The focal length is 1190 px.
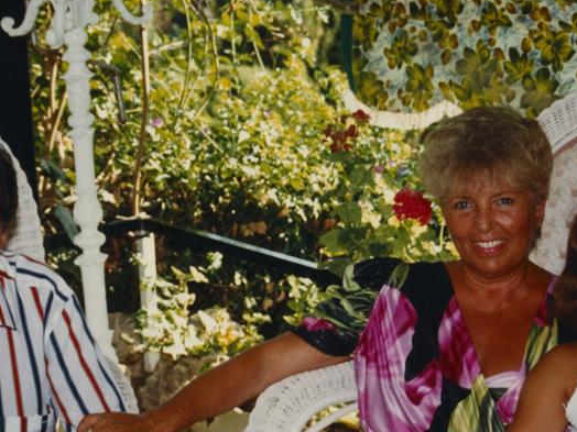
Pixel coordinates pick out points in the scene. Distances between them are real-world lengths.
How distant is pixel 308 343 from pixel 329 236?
4.17 feet

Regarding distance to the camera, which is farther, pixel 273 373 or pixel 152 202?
pixel 152 202

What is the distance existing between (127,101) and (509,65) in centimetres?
155

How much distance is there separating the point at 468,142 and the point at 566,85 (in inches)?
38.4

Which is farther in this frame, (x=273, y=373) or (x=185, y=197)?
(x=185, y=197)

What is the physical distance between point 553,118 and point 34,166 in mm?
1537

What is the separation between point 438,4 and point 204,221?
4.93 ft

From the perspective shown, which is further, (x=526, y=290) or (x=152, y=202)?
(x=152, y=202)

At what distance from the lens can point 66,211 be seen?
11.2 feet

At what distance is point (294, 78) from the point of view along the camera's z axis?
14.7 feet

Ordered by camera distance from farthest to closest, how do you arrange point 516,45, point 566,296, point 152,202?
point 152,202, point 516,45, point 566,296

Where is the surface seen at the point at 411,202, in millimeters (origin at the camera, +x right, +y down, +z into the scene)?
(308, -33, 3006)

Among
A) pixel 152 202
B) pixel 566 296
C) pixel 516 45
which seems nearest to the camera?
pixel 566 296

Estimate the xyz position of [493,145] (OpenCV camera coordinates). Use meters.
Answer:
(0.34, -0.12, 2.00)

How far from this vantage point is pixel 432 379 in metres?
2.05

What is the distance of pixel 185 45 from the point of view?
4358 mm

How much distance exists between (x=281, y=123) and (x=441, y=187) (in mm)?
2392

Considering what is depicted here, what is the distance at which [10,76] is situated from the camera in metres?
3.15

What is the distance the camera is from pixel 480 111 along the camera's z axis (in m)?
2.04

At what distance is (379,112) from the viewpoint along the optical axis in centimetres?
334

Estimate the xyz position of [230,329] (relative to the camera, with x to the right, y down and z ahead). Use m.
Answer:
(-0.19, 0.37, 3.89)

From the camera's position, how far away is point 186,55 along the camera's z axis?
4378 mm

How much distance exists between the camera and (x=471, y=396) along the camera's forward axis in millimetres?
2028
